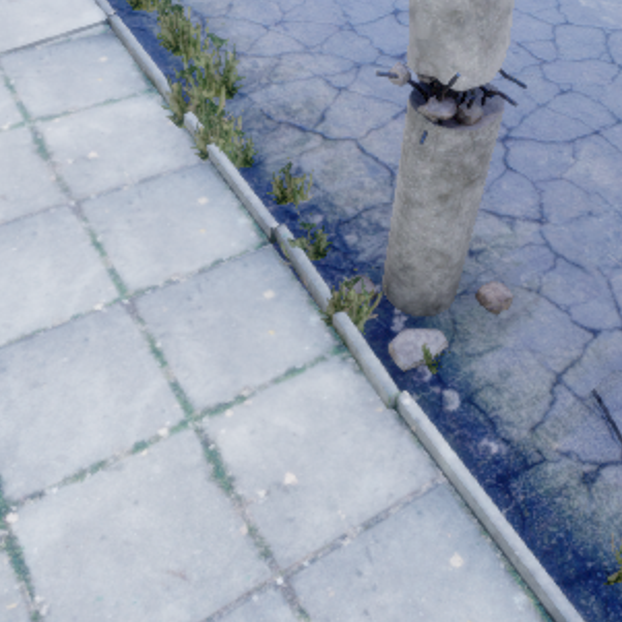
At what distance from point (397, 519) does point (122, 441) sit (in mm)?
1524

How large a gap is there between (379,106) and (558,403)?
3.06 m

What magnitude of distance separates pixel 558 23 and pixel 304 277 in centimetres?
440

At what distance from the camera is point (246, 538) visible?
3326 mm

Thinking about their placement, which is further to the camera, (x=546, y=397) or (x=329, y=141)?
(x=329, y=141)

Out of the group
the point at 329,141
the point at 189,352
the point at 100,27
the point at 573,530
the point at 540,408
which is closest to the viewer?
the point at 573,530

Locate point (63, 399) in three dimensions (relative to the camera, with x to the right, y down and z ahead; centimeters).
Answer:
(-134, 50, 384)

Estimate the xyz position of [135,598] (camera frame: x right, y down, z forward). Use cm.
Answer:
(-79, 134, 316)

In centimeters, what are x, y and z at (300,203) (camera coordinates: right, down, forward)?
(-4, -77, 485)

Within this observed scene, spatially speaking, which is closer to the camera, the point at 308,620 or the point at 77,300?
the point at 308,620

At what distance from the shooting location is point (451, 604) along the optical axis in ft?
10.2

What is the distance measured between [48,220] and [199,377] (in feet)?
5.53

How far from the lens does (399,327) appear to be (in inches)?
163

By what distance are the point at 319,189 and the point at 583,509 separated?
9.44 ft

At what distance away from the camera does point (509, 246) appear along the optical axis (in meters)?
4.60

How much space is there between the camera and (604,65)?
6.13 metres

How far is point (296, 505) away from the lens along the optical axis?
3.43 meters

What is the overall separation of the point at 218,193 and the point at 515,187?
225cm

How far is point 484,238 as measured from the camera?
4.65m

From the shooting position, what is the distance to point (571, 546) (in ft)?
10.7

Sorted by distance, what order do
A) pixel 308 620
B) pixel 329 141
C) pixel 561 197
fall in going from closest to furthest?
pixel 308 620 → pixel 561 197 → pixel 329 141

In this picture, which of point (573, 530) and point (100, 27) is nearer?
point (573, 530)

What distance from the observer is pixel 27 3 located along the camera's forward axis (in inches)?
251
